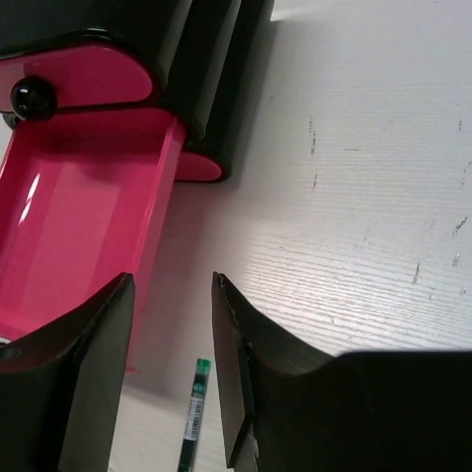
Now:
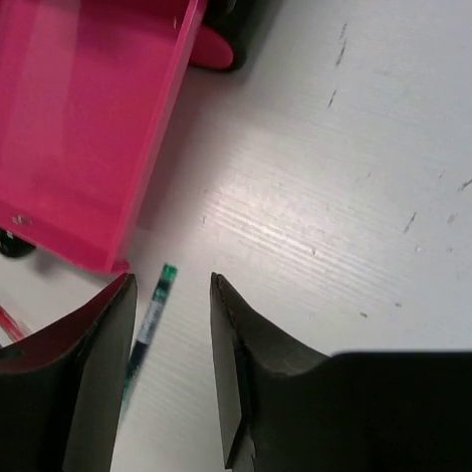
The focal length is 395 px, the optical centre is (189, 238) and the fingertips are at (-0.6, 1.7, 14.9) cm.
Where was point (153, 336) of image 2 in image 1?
[199, 432]
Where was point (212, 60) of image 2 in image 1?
[204, 175]
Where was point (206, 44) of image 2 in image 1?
[194, 165]
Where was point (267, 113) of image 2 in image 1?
[262, 206]
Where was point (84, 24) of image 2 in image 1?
[92, 167]
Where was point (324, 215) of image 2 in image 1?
[334, 283]
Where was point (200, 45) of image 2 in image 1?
[189, 166]
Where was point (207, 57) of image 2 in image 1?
[199, 174]
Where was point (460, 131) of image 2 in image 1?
[437, 181]
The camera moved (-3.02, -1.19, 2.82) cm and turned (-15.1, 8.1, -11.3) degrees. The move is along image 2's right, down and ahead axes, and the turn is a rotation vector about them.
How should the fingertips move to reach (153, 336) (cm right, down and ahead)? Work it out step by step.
In image 1: (199, 432)
Lens distortion: small
With the camera's turn undone = (199, 432) rotated by (15.1, -8.1, 11.3) degrees = (119, 310)
Parallax in x = 119 − 153 = -34 px
Pixels from centre = 119 − 189 = -70 px
Depth = (focal length × move right − pixels from centre × move ahead) ÷ parallax = (395 × (-3.02) − (-70) × 2.82) ÷ (-34) = (-1192.9 − (-197.4)) ÷ (-34) = -995.5 ÷ (-34) = 29.3 cm
Right of the camera = (x − centre x) × depth ÷ focal length = (153 − 189) × 29.3 ÷ 395 = -2.7 cm
Down from the camera = (y − centre y) × depth ÷ focal length = (336 − 238) × 29.3 ÷ 395 = 7.3 cm
From the fingertips = (right, down, depth) − fingertips = (-2.7, 7.3, 29.3) − (-0.6, 1.7, 14.9) = (-2.1, 5.6, 14.4) cm
Between the fingers? no
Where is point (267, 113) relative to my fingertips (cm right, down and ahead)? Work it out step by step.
In image 1: (262, 206)
Lens distortion: small
With the camera's turn undone = (262, 206) rotated by (15.1, -8.1, 11.3) degrees = (223, 109)
Parallax in x = 223 − 267 = -44 px
Pixels from centre = 223 − 189 = 34 px
Depth = (focal length × move right − pixels from centre × move ahead) ÷ parallax = (395 × (-3.02) − 34 × 2.82) ÷ (-44) = (-1192.9 − 95.88) ÷ (-44) = -1288.78 ÷ (-44) = 29.3 cm
Right of the camera = (x − centre x) × depth ÷ focal length = (267 − 189) × 29.3 ÷ 395 = 5.8 cm
Down from the camera = (y − centre y) × depth ÷ focal length = (113 − 238) × 29.3 ÷ 395 = -9.3 cm
From the fingertips = (right, down, depth) − fingertips = (5.8, -9.3, 29.3) − (-0.6, 1.7, 14.9) = (6.4, -11.0, 14.4) cm
Between the fingers? no
